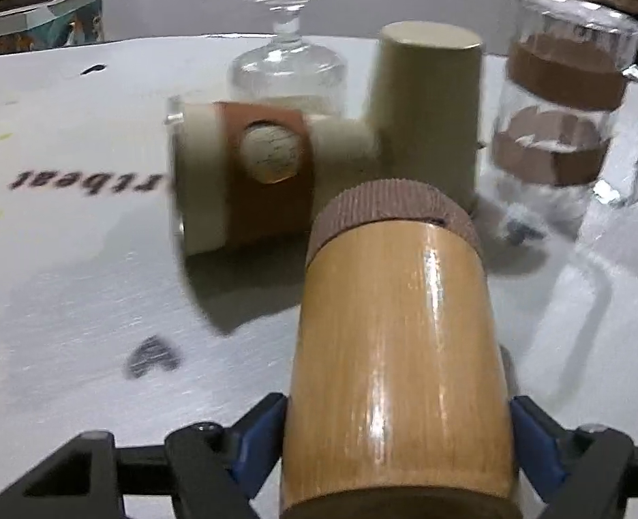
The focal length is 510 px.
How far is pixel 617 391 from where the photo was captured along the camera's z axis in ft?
0.638

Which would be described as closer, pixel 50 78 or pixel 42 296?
pixel 42 296

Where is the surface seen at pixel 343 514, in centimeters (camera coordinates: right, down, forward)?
(0.4, 5.3, 9.7)

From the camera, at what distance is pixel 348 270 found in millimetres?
143

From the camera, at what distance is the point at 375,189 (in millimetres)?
167

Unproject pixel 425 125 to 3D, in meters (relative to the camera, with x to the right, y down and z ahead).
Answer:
(0.054, -0.069, 0.252)

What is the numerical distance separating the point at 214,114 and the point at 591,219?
0.239m

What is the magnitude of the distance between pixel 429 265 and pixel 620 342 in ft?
0.476

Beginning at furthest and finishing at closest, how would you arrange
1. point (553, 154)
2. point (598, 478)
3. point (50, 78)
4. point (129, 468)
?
point (50, 78) > point (553, 154) > point (129, 468) > point (598, 478)

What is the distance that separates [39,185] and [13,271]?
0.099 m

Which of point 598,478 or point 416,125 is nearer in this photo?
point 598,478

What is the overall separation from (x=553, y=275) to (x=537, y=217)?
0.175 feet

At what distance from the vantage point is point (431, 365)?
0.112 metres

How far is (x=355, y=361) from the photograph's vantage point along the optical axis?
4.60 inches

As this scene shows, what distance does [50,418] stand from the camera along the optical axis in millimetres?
193

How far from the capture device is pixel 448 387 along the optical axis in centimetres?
10.8

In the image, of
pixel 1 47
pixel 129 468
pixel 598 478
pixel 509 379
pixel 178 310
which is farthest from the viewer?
pixel 1 47

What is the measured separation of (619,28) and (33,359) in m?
0.346

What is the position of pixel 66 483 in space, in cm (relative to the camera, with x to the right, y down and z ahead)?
(-4.8, 3.9, 7.8)

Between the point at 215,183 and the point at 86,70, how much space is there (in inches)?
17.28

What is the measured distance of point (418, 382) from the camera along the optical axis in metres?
0.108

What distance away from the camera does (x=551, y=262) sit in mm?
262

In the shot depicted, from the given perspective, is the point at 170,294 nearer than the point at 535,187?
Yes
